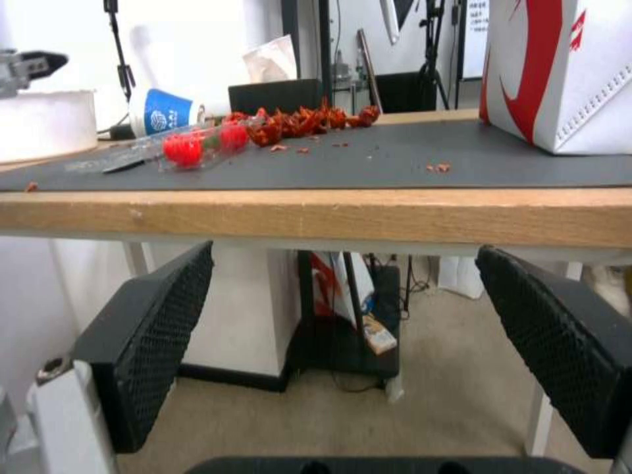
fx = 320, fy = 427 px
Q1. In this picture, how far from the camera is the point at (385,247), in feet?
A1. around 0.8 feet

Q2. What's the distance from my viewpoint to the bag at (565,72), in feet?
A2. around 0.9 feet

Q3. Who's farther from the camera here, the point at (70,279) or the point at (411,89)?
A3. the point at (411,89)

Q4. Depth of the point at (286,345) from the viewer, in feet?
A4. around 4.1 feet

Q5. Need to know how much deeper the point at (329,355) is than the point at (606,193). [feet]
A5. around 3.3 feet

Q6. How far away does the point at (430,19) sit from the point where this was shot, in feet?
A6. around 5.6 feet

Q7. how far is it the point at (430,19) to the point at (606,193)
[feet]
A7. around 5.9 feet

